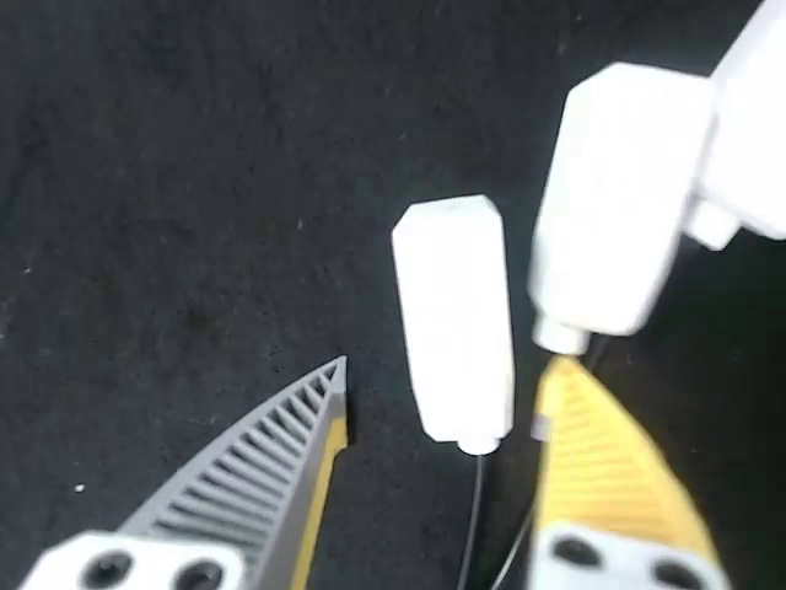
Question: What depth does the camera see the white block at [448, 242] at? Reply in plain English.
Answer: Looking through the camera, the white block at [448, 242] is about 4 inches away.

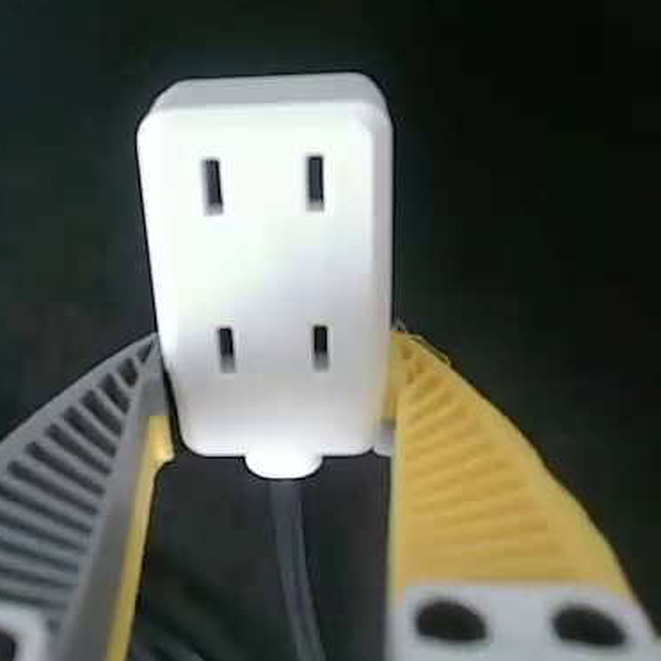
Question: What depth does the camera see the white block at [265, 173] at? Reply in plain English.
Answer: Looking through the camera, the white block at [265, 173] is about 4 inches away.

